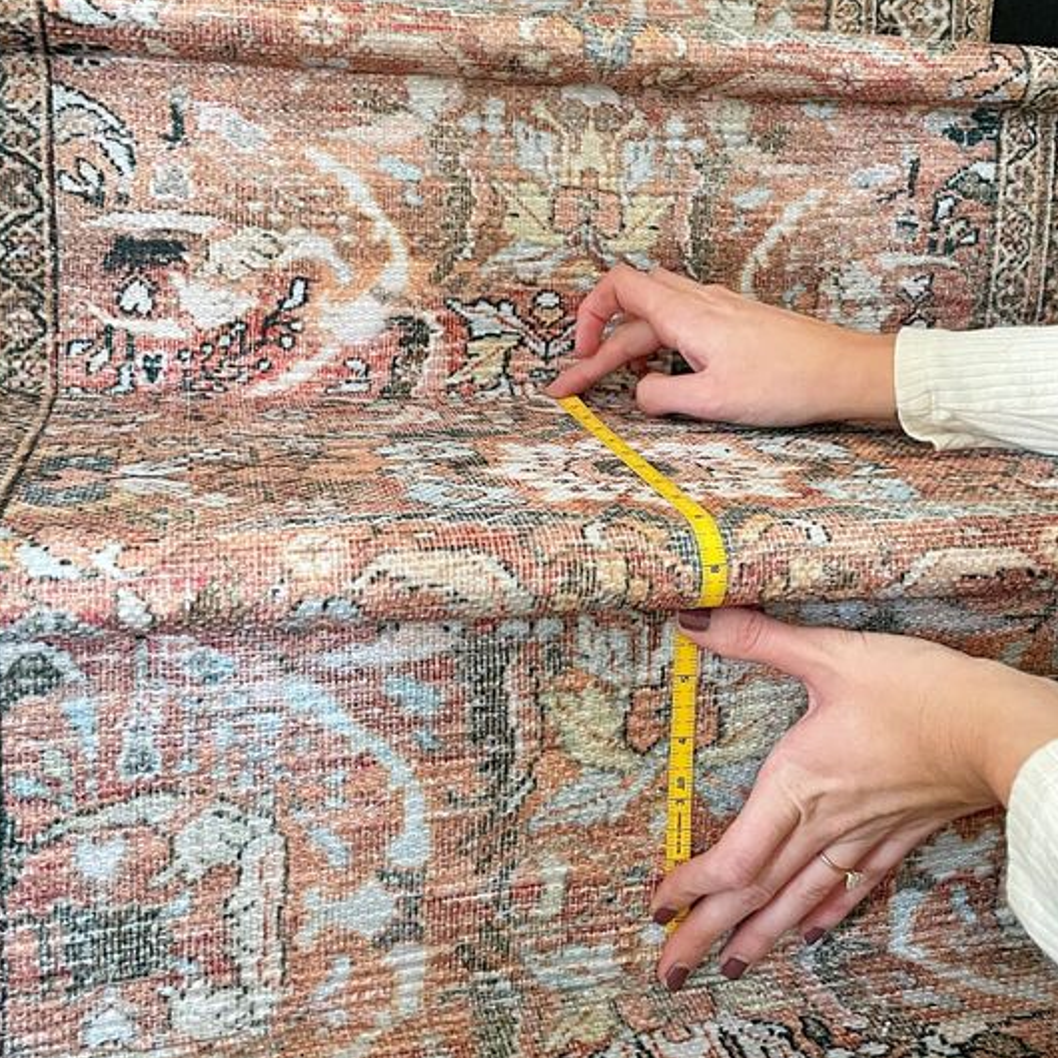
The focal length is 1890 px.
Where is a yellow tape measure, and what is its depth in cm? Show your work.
Location: (679, 643)
Endpoints: (583, 400), (687, 859)
Apparent size = sqrt((687 - 583)^2 + (859 - 400)^2) = 471 px
Physical size ≈ 20.0 cm
Distance from the camera = focal length * physical size / apparent size = 1890 * 20.0 / 471 = 80.3 cm
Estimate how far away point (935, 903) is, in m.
0.838
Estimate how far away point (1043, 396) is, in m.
0.878
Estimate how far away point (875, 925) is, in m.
0.833
